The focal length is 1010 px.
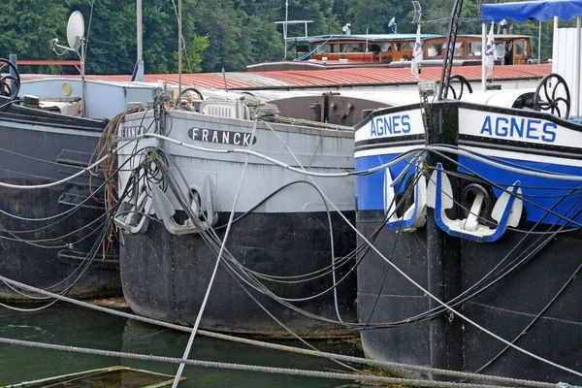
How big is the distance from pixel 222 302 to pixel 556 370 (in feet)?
15.2

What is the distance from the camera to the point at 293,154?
37.1 feet

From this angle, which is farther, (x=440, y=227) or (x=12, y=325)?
(x=12, y=325)

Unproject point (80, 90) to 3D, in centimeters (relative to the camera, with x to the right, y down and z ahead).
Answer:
(-321, -158, 1538)

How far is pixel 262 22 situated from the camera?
6109cm

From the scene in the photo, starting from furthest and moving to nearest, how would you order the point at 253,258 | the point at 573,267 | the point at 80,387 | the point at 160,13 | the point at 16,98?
the point at 160,13 > the point at 16,98 > the point at 253,258 > the point at 80,387 > the point at 573,267

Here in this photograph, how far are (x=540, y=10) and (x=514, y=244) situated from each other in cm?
282

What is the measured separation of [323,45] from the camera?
30.9 metres

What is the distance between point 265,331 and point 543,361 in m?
4.25

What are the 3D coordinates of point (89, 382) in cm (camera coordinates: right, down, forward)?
(-197, 185, 984)

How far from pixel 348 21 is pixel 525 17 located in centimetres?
5462

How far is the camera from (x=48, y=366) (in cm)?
1077

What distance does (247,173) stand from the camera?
11.3 metres

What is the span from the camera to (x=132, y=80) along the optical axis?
17.7 metres

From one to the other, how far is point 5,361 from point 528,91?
6.33 meters

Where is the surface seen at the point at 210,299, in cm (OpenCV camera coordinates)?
(-93, 123, 1174)

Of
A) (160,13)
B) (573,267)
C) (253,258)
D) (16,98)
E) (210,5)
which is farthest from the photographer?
(210,5)

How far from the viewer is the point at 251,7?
64.8 metres

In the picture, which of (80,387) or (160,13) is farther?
(160,13)

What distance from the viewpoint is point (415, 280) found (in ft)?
29.8

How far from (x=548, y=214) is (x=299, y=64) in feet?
59.7

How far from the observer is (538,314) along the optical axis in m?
8.16

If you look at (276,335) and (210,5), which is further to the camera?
(210,5)
